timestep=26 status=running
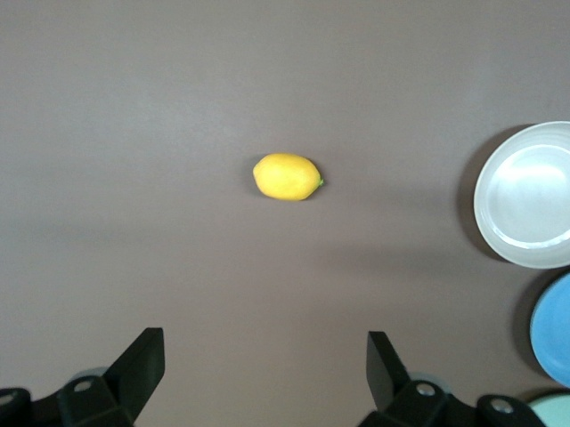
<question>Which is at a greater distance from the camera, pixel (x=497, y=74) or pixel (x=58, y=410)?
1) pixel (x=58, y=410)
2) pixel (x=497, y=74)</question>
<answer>2</answer>
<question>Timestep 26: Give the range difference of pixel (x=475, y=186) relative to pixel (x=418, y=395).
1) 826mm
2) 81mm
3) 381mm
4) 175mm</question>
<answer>3</answer>
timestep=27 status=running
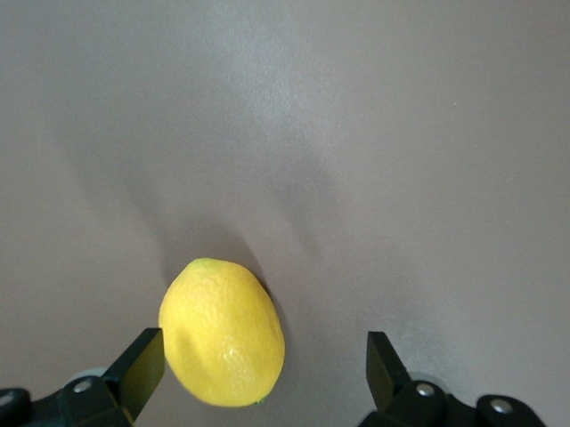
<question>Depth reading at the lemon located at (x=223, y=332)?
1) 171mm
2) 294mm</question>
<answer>1</answer>
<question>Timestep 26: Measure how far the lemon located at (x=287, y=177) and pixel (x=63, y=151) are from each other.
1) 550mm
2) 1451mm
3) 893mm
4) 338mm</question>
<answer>4</answer>
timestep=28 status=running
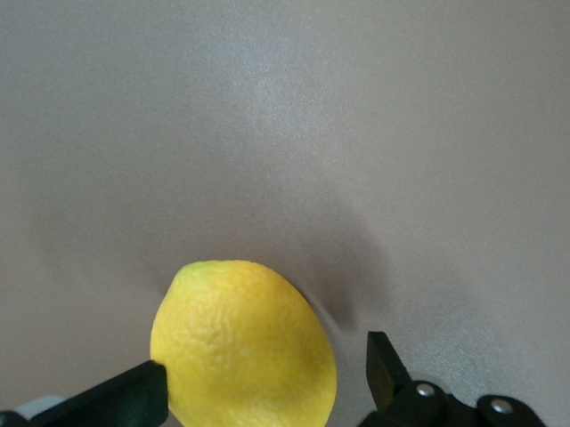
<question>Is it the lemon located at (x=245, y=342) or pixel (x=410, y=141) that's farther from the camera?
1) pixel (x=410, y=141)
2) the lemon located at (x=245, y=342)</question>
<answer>1</answer>
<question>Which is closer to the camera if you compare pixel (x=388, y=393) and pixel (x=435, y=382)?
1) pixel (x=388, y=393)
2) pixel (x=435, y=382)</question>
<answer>1</answer>
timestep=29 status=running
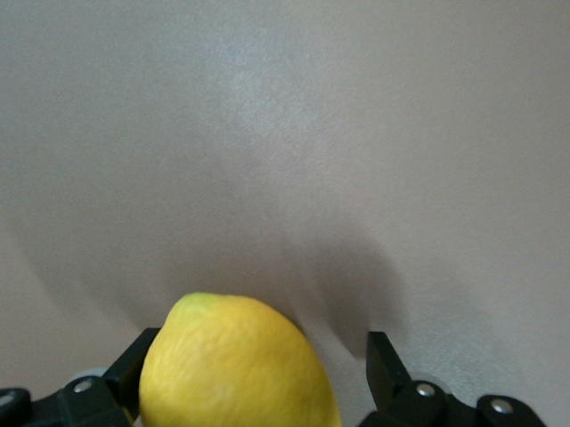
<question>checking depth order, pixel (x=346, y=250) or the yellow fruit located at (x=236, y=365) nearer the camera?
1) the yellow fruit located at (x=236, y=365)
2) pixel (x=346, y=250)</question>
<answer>1</answer>
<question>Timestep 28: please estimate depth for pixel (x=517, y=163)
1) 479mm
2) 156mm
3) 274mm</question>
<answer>2</answer>
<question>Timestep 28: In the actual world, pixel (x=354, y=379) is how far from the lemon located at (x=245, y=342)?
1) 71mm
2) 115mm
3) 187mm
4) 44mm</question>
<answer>1</answer>
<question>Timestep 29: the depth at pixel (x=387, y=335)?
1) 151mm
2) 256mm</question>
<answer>1</answer>
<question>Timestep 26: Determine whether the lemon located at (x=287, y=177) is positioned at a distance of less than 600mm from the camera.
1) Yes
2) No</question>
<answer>1</answer>
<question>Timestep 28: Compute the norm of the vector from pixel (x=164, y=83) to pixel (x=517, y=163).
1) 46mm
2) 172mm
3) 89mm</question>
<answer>2</answer>
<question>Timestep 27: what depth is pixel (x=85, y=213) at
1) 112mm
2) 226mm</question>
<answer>2</answer>
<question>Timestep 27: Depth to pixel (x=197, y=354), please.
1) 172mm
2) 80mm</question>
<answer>1</answer>
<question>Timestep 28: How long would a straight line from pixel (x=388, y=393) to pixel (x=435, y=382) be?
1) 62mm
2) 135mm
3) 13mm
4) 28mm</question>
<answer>1</answer>
